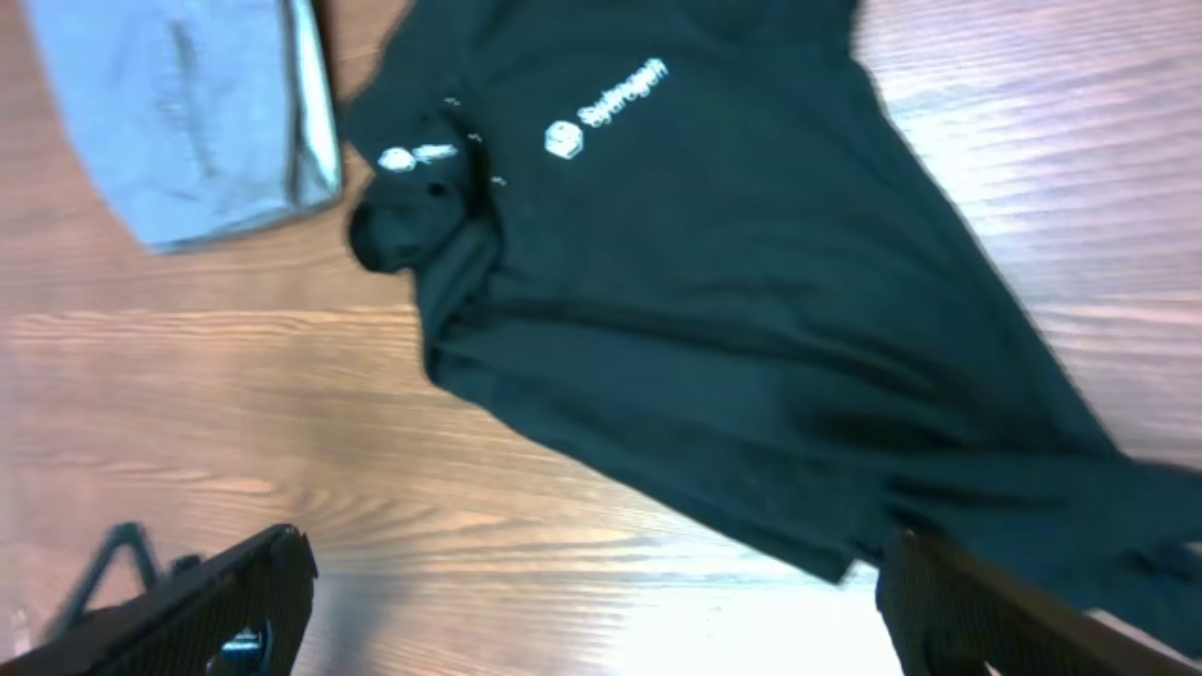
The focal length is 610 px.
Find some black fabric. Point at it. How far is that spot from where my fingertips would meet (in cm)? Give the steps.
Where the fingertips would meet: pixel (594, 559), depth ≈ 9.5 cm
Black fabric: pixel (720, 308), depth ≈ 39.3 cm
Ahead = object depth - fingertip depth = 39.3 - 9.5 = 29.8 cm
Right of the fingertips ≈ 8.0 cm
Down from the fingertips ≈ -5.2 cm
Distance = sqrt(ahead^2 + right^2 + down^2) = sqrt(29.8^2 + 8.0^2 + (-5.2)^2) = 31.3 cm
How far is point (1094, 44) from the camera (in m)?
0.31
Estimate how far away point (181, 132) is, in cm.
51.1
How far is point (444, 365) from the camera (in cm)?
45.8
